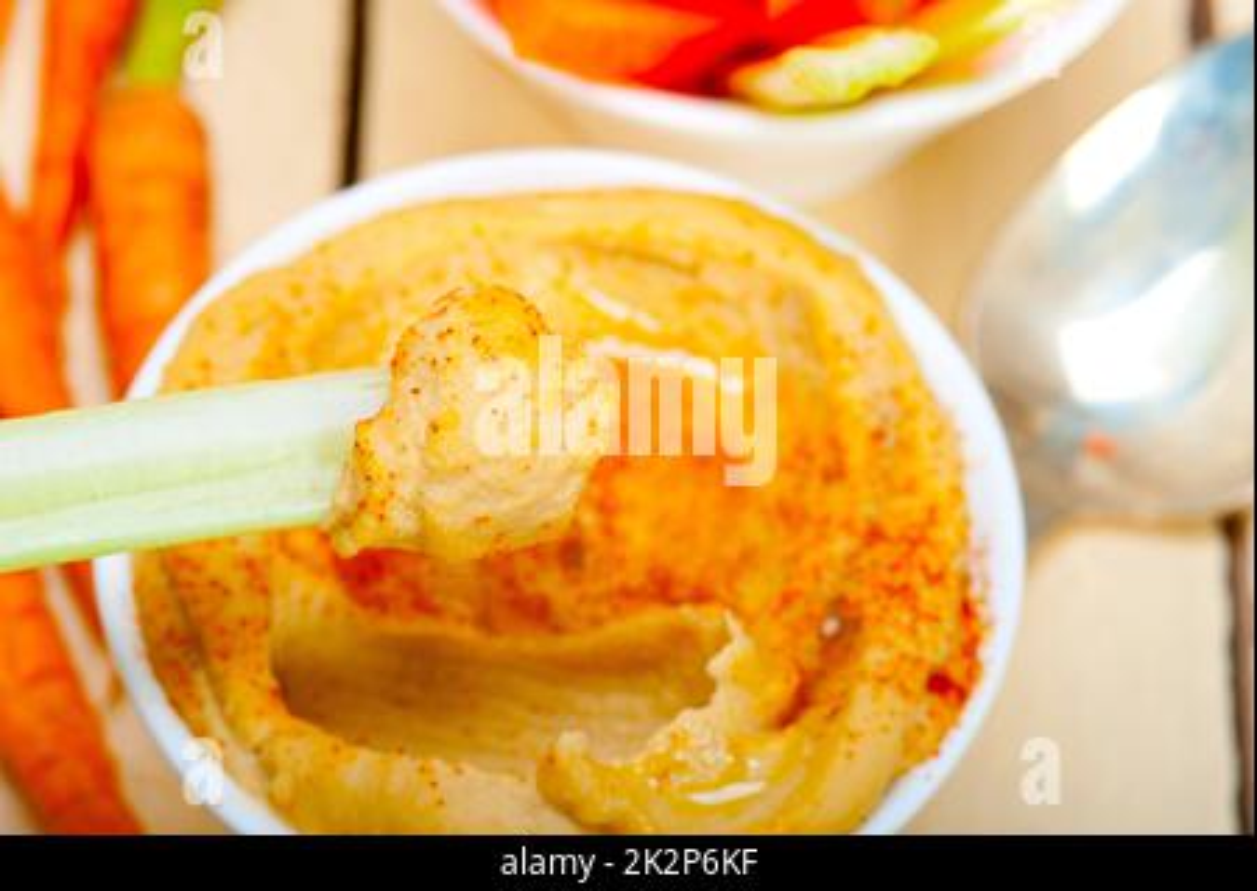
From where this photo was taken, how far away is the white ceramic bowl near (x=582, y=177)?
about 36.9 cm

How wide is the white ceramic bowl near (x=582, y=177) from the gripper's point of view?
about 10.8 cm

